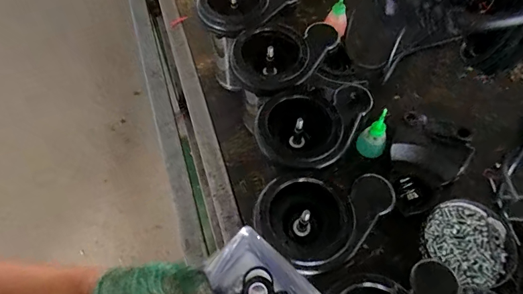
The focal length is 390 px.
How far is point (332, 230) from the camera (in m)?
0.45
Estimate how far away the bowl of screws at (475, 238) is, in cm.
60.2
